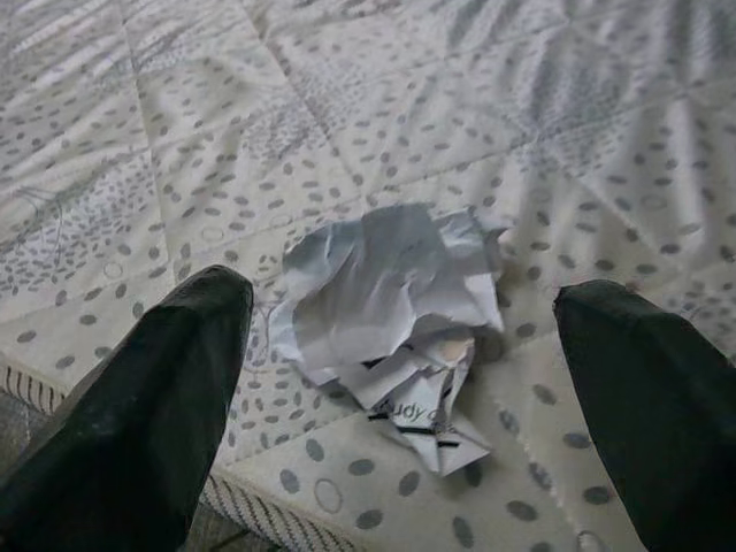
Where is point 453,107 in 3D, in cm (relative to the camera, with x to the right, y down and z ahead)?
(4.9, -9.6, 27.1)

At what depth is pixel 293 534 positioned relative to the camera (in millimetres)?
144

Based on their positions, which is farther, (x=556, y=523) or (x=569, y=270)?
(x=569, y=270)

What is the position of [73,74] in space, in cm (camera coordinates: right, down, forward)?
(-22.2, -15.0, 35.0)

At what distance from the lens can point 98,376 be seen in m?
0.062

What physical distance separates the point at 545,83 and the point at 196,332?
27.4 centimetres

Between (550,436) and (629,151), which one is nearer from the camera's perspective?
(550,436)

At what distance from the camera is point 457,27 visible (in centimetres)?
33.1

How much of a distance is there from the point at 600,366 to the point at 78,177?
0.286 meters

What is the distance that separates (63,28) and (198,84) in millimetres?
190

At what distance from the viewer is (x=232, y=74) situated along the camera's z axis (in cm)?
32.3

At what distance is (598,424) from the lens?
8.7 cm

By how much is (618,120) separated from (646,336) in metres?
0.221

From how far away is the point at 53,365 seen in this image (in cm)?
19.0

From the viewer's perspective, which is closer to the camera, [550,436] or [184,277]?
[550,436]

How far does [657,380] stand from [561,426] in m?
0.096

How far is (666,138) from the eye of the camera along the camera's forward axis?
0.778 feet

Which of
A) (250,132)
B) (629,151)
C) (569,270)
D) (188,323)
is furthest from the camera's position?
(250,132)

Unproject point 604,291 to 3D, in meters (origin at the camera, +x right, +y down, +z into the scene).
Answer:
(0.046, 0.004, 0.090)

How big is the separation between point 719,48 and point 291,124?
0.859 ft

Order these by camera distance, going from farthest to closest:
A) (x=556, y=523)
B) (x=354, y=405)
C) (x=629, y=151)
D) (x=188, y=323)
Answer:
(x=629, y=151)
(x=354, y=405)
(x=556, y=523)
(x=188, y=323)

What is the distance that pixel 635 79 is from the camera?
0.271m

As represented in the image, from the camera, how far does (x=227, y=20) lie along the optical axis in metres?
0.380
